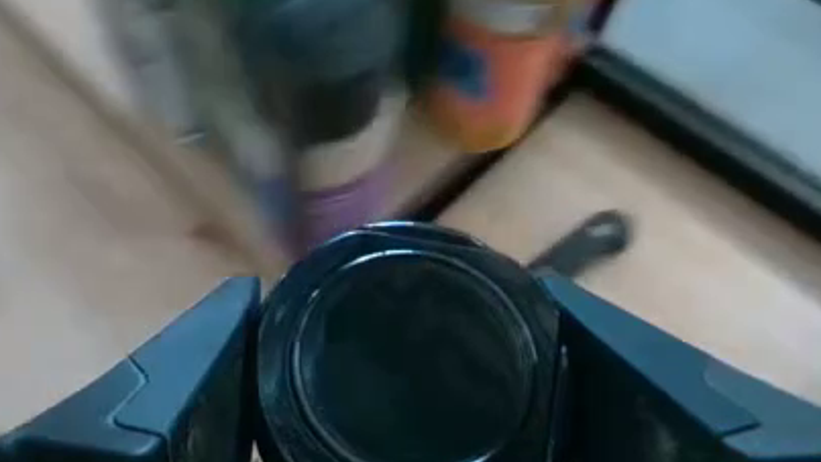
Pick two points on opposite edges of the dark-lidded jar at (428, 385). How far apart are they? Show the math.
True size ≈ 3.9 cm
Endpoints: (255, 385), (561, 385)
Size in the image = 561 − 255 = 306 px
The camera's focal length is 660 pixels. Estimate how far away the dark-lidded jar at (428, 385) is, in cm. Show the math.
Distance from the camera = focal length × true size / size in the image = 660 × 3.9 / 306 = 8.4 cm
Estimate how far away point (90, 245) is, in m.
0.311
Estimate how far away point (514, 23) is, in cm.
22.5
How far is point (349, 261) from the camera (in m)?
0.094
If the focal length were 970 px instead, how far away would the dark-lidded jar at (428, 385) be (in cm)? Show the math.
Distance from the camera = focal length × true size / size in the image = 970 × 3.9 / 306 = 12.4 cm
